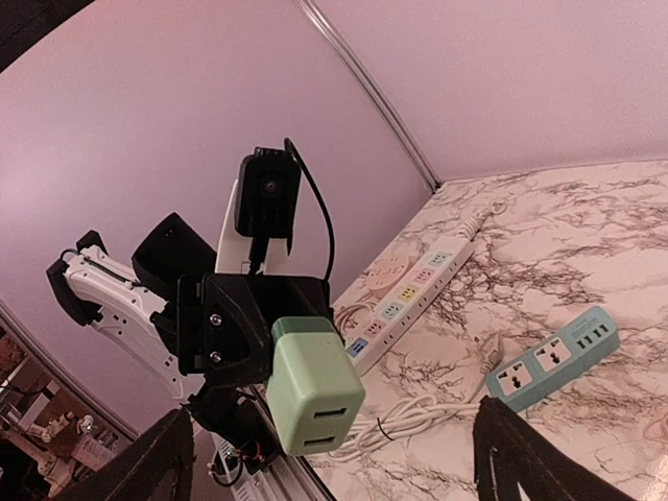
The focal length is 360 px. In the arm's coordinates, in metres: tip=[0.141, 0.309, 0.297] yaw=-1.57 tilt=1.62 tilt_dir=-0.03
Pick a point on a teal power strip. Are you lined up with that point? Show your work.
Teal power strip: at (520, 383)
Going straight down, the gripper lands: below the picture
Offset right in the picture ≈ 0.063 m
Offset up in the picture ≈ 0.176 m
Picture right, in the arm's axes = (cos(yaw), sin(yaw)) = (cos(-1.57), sin(-1.57)) = (0.001, -1.000)
Picture up, in the arm's axes = (-sin(yaw), cos(yaw)) = (1.000, 0.001)
Move = offset right × picture right + offset up × picture up = 0.063 × (0.001, -1.000) + 0.176 × (1.000, 0.001) = (0.176, -0.063) m
New position = tip + move = (0.141, 0.309) + (0.176, -0.063) = (0.317, 0.246) m
Length of the move = √(0.176² + (-0.063)²) = 0.187 m
Lined up (within 0.02 m)? 0.187 ≥ 0.02, so no
